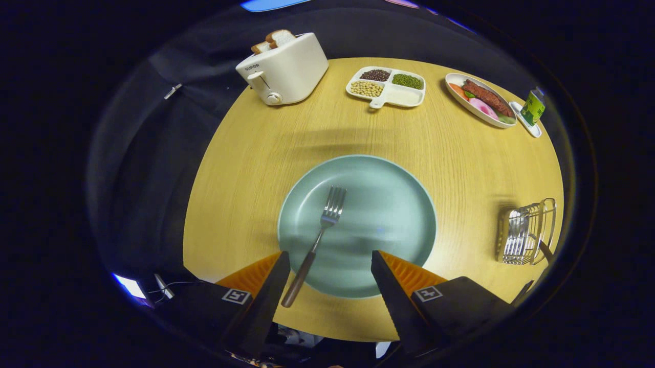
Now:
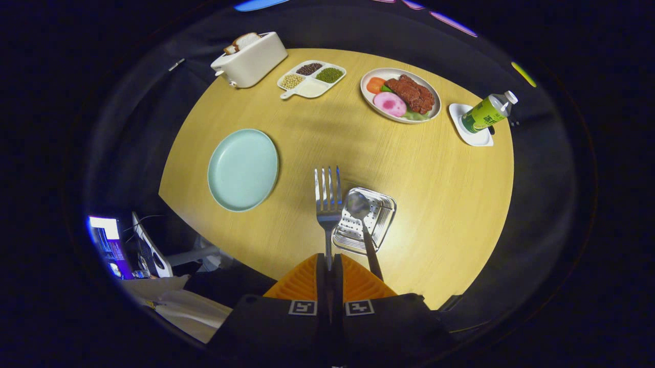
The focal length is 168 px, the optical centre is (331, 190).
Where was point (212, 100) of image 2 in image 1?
[240, 130]
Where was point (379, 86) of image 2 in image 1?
[461, 92]
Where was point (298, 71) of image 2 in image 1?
[364, 78]
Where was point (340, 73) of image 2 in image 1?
[417, 79]
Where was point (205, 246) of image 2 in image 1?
hidden
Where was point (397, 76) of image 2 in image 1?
[463, 82]
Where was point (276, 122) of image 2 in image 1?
[380, 142]
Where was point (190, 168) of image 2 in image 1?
[231, 233]
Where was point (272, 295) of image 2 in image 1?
on the gripper
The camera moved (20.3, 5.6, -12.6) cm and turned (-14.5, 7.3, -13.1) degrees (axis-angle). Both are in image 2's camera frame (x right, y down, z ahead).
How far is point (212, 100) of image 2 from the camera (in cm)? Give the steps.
Match in image 1: (240, 130)
Lens distortion: too large to triangulate
Depth by eye ≈ 39.4 cm
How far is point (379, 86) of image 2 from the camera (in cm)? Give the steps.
Match in image 1: (461, 92)
Lens distortion: too large to triangulate
Depth by eye ≈ 32.0 cm
